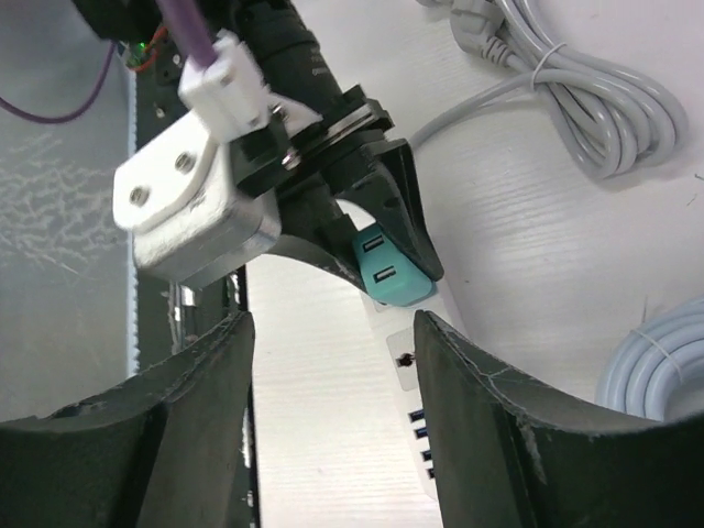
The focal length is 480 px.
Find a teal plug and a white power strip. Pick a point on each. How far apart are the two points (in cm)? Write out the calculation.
Teal plug: at (398, 285), depth ≈ 25.0 cm
White power strip: at (388, 319), depth ≈ 29.1 cm
Difference across the image ≈ 2.2 cm
Depth difference = 29.1 − 25.0 = 4.1 cm
Total distance = √(difference across the image² + depth difference²) = √(2.2² + 4.1²) = 4.7 cm
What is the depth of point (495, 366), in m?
0.097
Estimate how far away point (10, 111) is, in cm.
60.7
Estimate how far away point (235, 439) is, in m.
0.124
